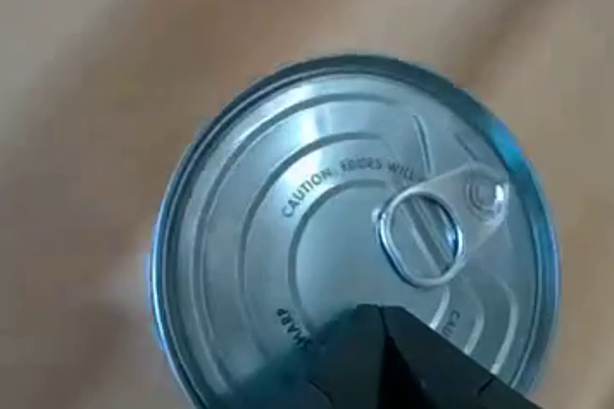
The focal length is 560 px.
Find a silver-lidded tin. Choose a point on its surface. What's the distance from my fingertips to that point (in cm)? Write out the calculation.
Where the fingertips would meet: at (384, 335), depth ≈ 11.0 cm
Silver-lidded tin: at (354, 197), depth ≈ 11.5 cm
Ahead = object depth − fingertip depth = 11.5 − 11.0 = 0.5 cm
Right of the fingertips ≈ -0.6 cm
Down from the fingertips ≈ -2.7 cm
Distance = √(ahead² + right² + down²) = √(0.5² + (-0.6)² + (-2.7)²) = 2.8 cm
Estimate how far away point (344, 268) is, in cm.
11.4
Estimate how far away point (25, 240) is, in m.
0.111
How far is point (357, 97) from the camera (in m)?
0.115
